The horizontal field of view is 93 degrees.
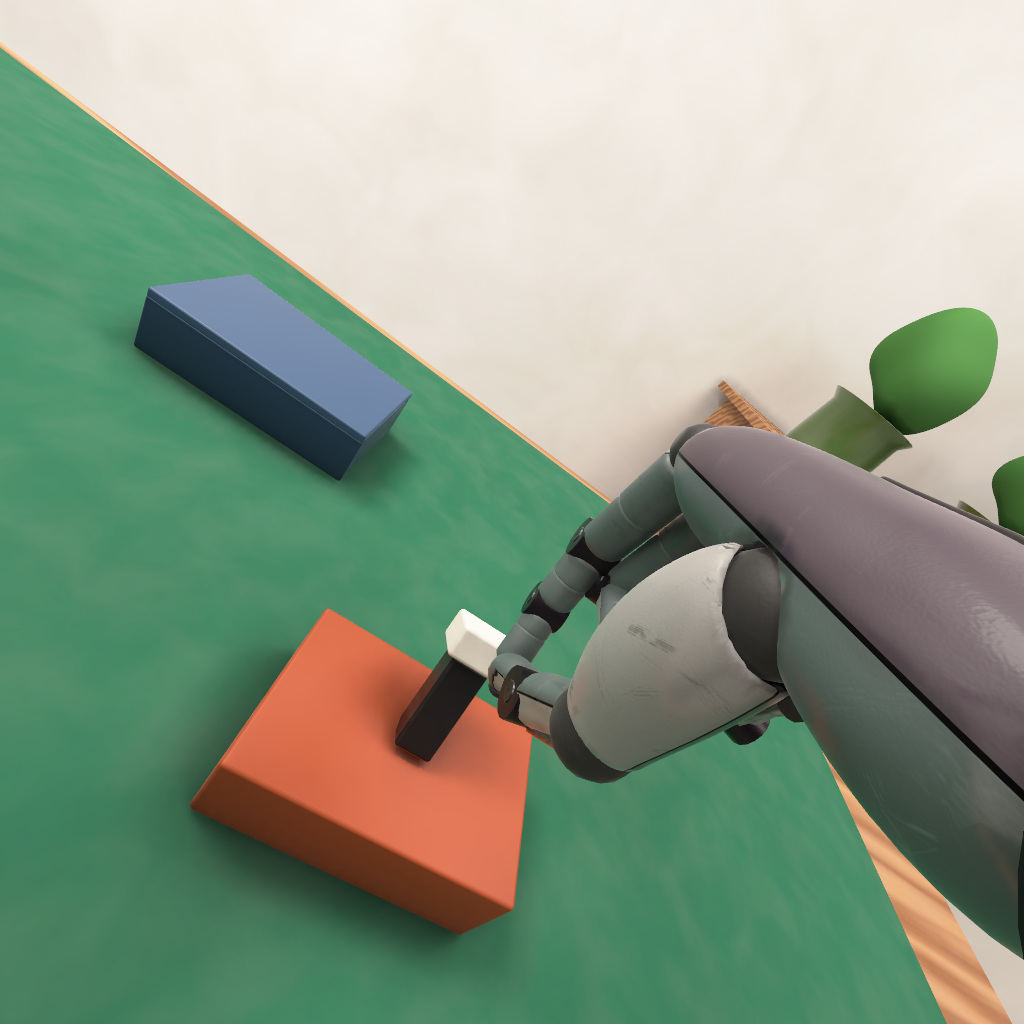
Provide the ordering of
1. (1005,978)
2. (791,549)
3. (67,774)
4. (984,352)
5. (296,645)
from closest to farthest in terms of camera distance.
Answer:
(791,549)
(67,774)
(296,645)
(984,352)
(1005,978)

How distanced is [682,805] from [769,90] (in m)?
2.004

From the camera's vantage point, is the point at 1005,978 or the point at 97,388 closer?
the point at 97,388

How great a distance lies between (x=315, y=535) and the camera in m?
0.348

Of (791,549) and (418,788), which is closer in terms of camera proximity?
(791,549)

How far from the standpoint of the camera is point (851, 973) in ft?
1.226

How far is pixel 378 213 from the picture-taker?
1798 millimetres

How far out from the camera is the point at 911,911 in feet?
1.619

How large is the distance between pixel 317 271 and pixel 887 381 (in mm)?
2007

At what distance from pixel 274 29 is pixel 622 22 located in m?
1.119

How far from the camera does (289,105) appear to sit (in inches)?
65.74

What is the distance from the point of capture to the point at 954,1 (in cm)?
135.1

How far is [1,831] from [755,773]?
1.799 ft

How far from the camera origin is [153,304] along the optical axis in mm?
349

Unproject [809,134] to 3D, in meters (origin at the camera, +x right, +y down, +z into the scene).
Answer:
(0.943, -1.197, 1.530)

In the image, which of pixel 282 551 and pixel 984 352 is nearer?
pixel 282 551

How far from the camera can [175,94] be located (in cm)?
169.7

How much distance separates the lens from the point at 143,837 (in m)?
0.189

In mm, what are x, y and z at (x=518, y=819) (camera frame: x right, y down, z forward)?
(3, 154, 241)

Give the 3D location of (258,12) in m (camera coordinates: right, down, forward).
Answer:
(-0.819, -1.613, 1.558)

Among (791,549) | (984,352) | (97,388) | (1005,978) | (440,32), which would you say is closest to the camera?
(791,549)

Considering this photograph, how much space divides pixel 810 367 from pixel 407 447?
1.918 metres

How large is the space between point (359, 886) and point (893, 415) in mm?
1677
